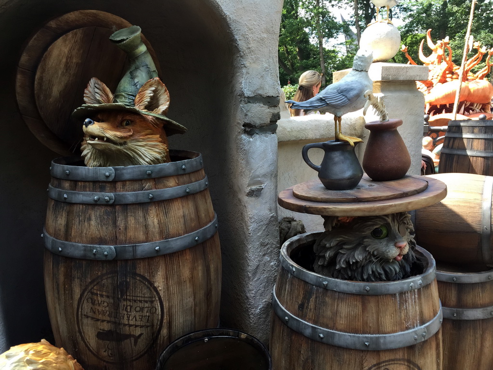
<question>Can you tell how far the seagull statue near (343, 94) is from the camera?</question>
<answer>1.94 metres</answer>
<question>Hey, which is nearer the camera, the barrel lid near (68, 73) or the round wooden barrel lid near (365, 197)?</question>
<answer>The round wooden barrel lid</answer>
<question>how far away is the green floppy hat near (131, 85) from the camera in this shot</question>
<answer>2.24 metres</answer>
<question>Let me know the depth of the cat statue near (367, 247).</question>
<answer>1.91 metres</answer>
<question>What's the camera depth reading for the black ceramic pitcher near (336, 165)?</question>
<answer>1.99 metres</answer>
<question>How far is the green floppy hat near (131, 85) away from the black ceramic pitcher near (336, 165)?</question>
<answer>0.93 metres</answer>
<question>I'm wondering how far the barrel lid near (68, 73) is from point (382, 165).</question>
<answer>1.39 metres</answer>
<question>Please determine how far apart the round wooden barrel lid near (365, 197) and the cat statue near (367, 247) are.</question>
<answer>0.20 metres</answer>
